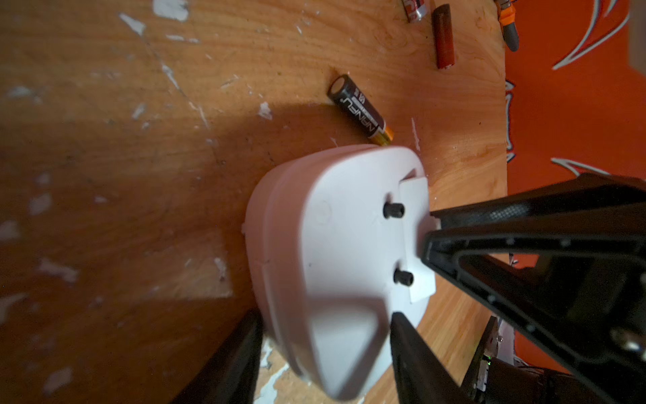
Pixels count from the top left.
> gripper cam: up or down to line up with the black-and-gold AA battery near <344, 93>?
up
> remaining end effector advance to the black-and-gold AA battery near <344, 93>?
about 2.5 inches
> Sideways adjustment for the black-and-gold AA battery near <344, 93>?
right by 0.3 inches
